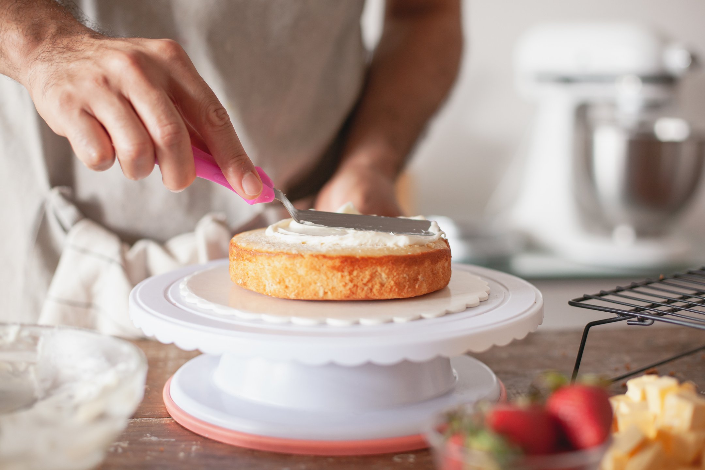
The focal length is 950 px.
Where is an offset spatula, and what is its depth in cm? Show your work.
Location: (311, 217)
Edges: (197, 168), (432, 234)
Apparent span = sqrt((432 - 197)^2 + (234 - 168)^2) = 244 px
Real span: about 17.8 cm
Distance from the camera = focal length * real span / apparent span = 950 * 17.8 / 244 = 69.3 cm
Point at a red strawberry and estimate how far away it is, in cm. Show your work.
Location: (525, 428)
Edges: (489, 412), (557, 441)
Apparent span = sqrt((557 - 489)^2 + (441 - 412)^2) = 74 px
Real span: about 3.6 cm
Distance from the camera = focal length * real span / apparent span = 950 * 3.6 / 74 = 46.2 cm
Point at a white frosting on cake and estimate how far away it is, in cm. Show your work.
Location: (348, 235)
Edges: (265, 232), (444, 237)
Apparent span = sqrt((444 - 265)^2 + (237 - 232)^2) = 179 px
Real span: about 12.7 cm
Distance from the camera = focal length * real span / apparent span = 950 * 12.7 / 179 = 67.4 cm
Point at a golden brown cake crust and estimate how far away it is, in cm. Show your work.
Location: (337, 269)
Edges: (230, 265), (450, 273)
Apparent span = sqrt((450 - 230)^2 + (273 - 265)^2) = 220 px
Real span: about 14.8 cm
Distance from the camera = focal length * real span / apparent span = 950 * 14.8 / 220 = 63.9 cm
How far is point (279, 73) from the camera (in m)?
0.937
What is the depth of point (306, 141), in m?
0.959
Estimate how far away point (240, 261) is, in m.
0.666
